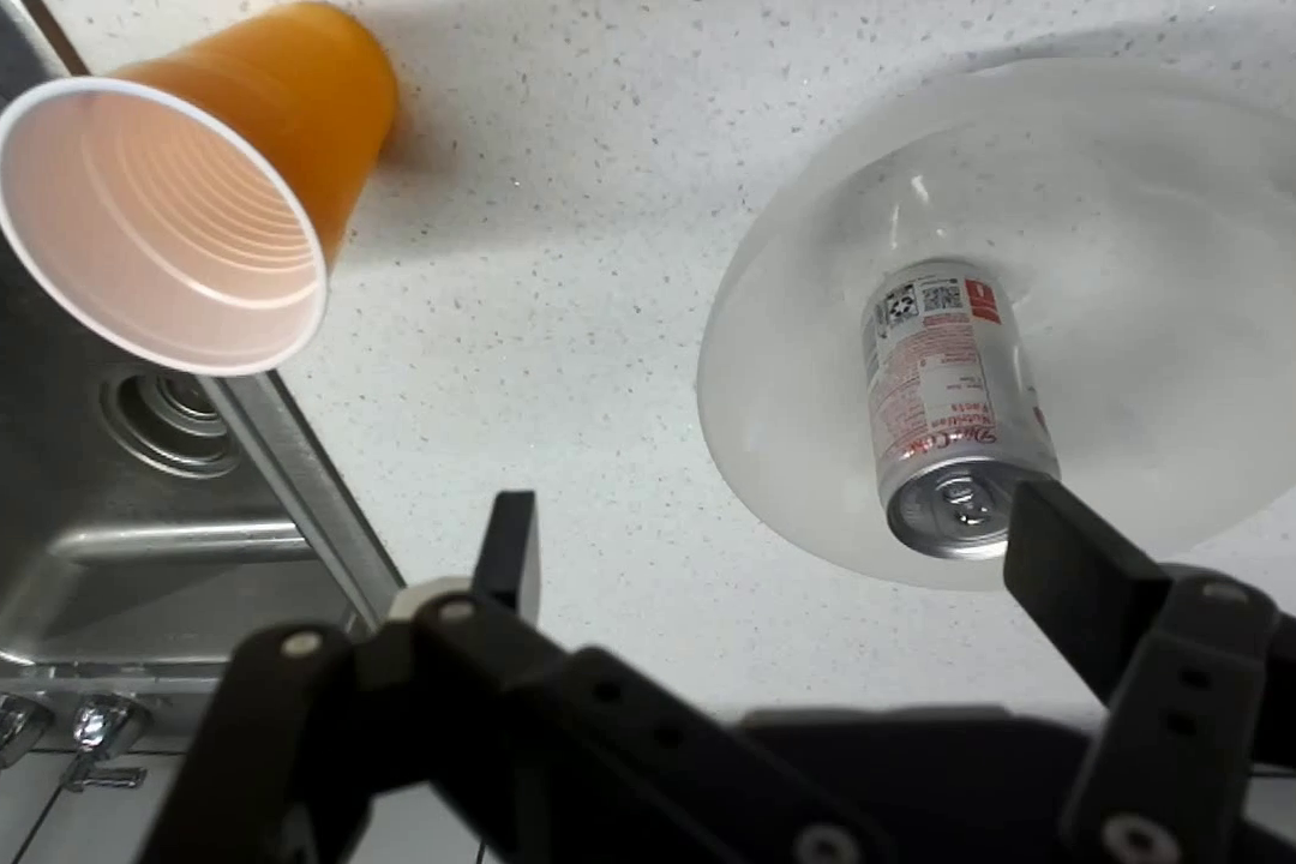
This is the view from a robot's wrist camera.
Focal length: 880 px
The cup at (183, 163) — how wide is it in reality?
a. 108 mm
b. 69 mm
a. 108 mm
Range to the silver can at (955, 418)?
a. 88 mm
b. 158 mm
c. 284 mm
c. 284 mm
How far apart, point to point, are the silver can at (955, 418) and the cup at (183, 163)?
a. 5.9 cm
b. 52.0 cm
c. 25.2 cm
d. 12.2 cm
c. 25.2 cm
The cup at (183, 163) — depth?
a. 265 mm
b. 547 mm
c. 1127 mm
a. 265 mm
